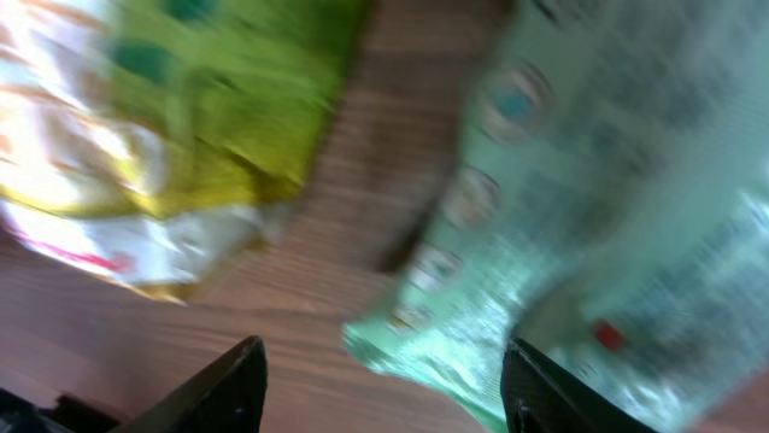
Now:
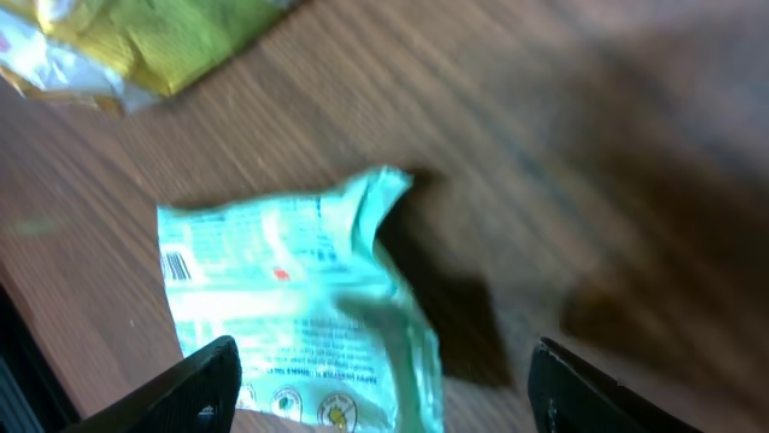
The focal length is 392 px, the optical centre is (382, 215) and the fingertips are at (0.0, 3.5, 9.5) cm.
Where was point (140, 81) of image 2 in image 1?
[270, 196]
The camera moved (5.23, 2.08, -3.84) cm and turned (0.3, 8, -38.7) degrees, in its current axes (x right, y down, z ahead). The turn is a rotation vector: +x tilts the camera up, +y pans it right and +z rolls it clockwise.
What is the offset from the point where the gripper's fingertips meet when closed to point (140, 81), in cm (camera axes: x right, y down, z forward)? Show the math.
Same point in image 1: (270, 196)
Lens distortion: small
With the camera's turn undone = (270, 196) rotated by (-0.3, -8, 38.7) degrees = (251, 110)
Parallax in x = 251 - 140 = 111 px
Pixels from centre = 251 - 382 = -131 px
Depth = (focal length · move right - pixels from centre · move ahead) / parallax = (392 · 5.23 - (-131) · (-3.84)) / 111 = (2050.16 - 503.04) / 111 = 1547.12 / 111 = 13.9 cm
Right of the camera = (x - centre x) · depth / focal length = (140 - 382) · 13.9 / 392 = -8.6 cm
Down from the camera = (y - centre y) · depth / focal length = (81 - 215) · 13.9 / 392 = -4.8 cm
From the fingertips = (right, down, depth) - fingertips = (-8.6, -4.8, 13.9) - (0.0, 3.5, 9.5) = (-8.6, -8.3, 4.4) cm
Would closing now pinch that exact spot? no
